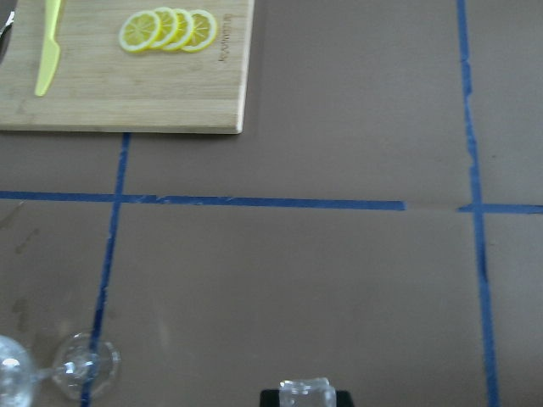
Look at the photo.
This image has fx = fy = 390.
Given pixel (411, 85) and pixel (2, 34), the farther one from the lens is pixel (2, 34).
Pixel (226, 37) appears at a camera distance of 475mm.
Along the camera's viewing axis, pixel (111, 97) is 475mm out.
